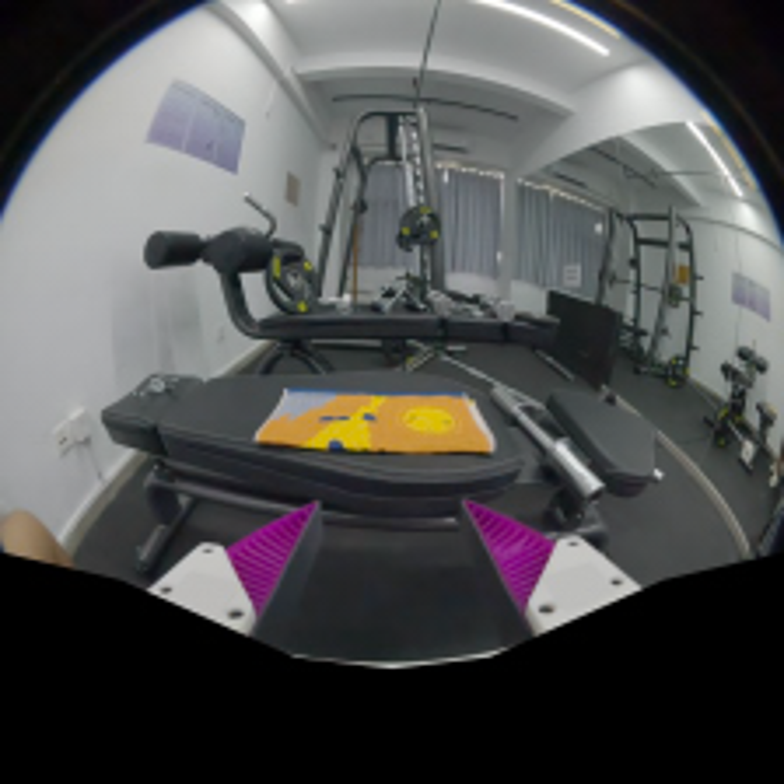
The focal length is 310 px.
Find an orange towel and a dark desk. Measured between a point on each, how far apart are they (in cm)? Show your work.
Orange towel: at (372, 428), depth ≈ 48.0 cm
Dark desk: at (176, 428), depth ≈ 44.9 cm
Difference across the image ≈ 35.8 cm
Depth difference = 48.0 - 44.9 = 3.1 cm
Distance = √(difference across the image² + depth difference²) = √(35.8² + 3.1²) = 35.9 cm
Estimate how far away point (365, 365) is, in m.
2.344
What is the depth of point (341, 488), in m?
0.414
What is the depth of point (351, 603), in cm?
64.6
